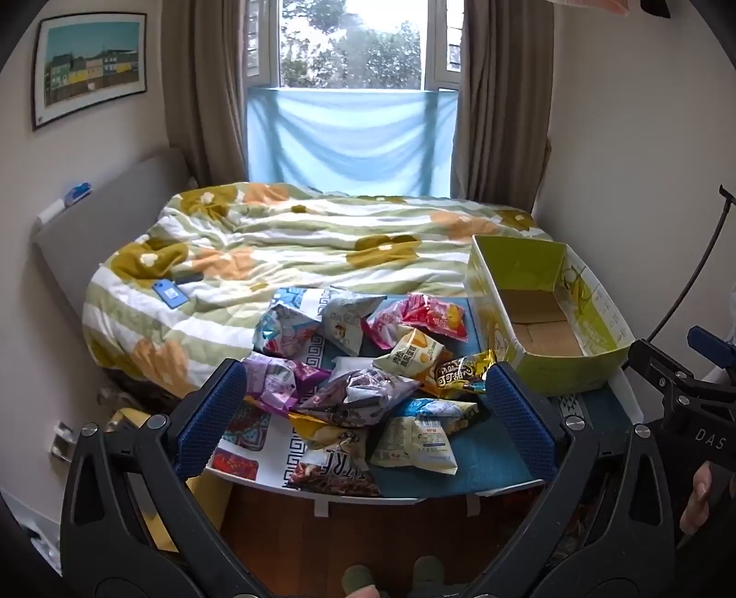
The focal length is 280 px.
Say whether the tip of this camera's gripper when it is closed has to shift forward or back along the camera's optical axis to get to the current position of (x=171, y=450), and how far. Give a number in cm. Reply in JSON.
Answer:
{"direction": "back", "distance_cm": 7.3}

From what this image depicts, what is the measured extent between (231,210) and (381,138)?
91.6 centimetres

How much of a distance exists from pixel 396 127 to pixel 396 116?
0.067 metres

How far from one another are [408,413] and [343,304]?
20.8cm

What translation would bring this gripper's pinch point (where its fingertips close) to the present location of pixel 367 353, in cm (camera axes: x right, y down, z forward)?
(0.0, 8.6, 33.8)

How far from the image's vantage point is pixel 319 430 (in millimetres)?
287

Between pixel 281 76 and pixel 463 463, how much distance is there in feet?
5.916

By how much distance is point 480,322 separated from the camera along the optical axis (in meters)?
0.471

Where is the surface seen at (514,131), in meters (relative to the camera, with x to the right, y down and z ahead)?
(0.814, -0.837, 1.262)

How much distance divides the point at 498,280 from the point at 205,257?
3.196ft

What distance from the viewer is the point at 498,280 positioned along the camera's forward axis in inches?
22.32

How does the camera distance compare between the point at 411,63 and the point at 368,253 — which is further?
the point at 411,63

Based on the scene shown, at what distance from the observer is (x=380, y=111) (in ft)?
4.560

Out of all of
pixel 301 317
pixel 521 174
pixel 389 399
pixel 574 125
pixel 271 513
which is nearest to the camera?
pixel 389 399

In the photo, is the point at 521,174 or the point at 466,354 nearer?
the point at 466,354

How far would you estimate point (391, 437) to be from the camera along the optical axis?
30.5cm

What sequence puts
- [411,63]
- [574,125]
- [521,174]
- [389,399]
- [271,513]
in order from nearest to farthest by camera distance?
[389,399] → [271,513] → [574,125] → [411,63] → [521,174]

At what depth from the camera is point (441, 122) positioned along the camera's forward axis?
1.409 metres

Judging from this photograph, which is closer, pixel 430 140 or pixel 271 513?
pixel 271 513

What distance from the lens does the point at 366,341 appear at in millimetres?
490

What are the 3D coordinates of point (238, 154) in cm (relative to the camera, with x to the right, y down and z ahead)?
(-71.3, -70.2, 133.2)

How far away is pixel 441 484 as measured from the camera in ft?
0.930

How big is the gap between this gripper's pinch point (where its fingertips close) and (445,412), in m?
0.232

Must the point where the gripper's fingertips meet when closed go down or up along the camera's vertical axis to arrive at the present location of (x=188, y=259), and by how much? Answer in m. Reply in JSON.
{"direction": "up", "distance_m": 0.120}

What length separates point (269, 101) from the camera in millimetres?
1316

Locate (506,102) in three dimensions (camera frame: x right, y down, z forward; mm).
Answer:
(748, -972, 1168)

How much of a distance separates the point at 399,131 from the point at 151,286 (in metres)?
1.450
